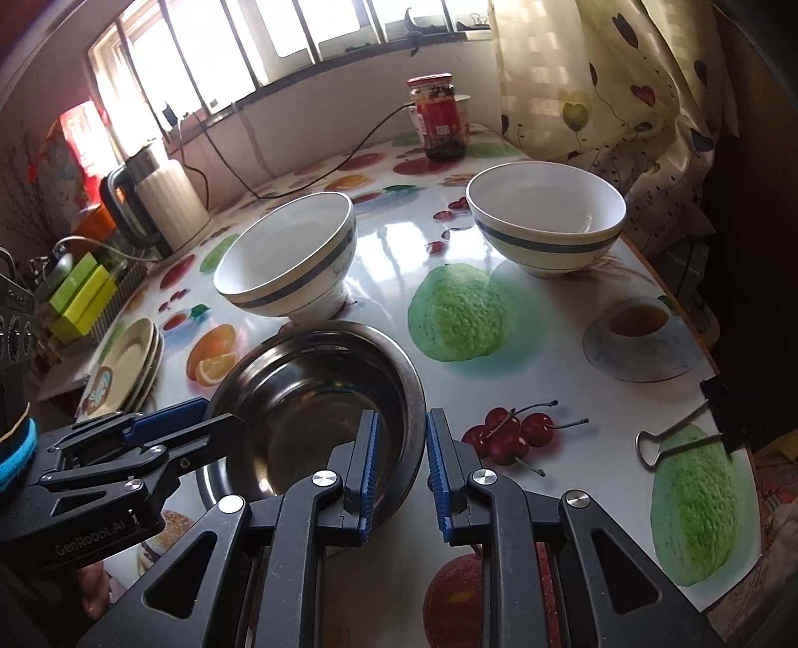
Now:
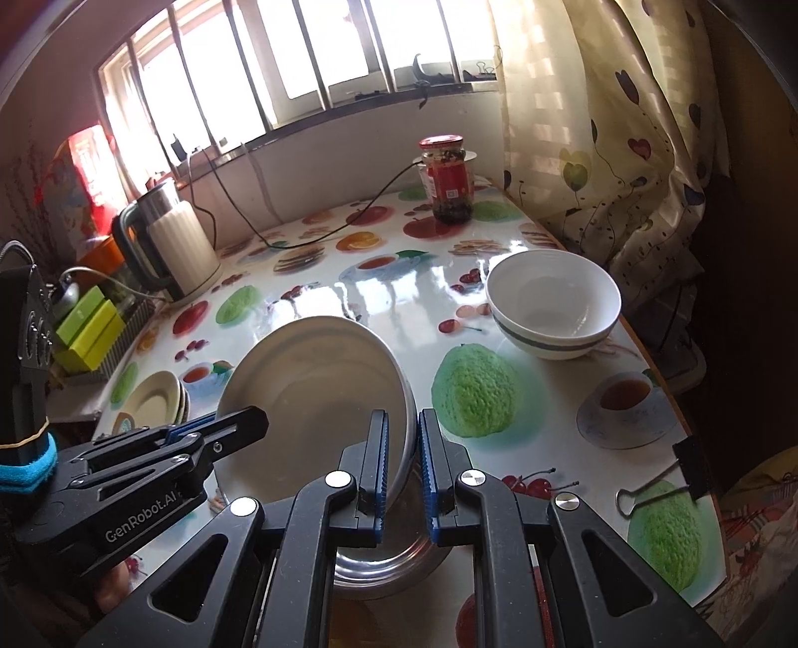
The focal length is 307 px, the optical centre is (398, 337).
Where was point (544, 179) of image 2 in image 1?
[543, 121]
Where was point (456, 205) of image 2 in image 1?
[447, 141]
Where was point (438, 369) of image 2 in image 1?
[418, 289]
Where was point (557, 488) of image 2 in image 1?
[560, 427]
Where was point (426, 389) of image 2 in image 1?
[403, 311]
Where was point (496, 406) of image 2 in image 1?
[483, 326]
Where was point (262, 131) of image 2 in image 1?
[252, 89]
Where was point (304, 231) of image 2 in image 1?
[295, 181]
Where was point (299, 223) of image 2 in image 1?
[291, 175]
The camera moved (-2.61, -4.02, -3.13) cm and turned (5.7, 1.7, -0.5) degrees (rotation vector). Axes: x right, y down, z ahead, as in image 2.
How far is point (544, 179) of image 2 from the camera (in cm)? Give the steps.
Same point in image 1: (543, 121)
Lens distortion: too large to triangulate
Estimated depth ≈ 45.4 cm
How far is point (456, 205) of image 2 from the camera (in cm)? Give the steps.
Same point in image 1: (447, 141)
Lens distortion: too large to triangulate
Estimated depth ≈ 42.7 cm
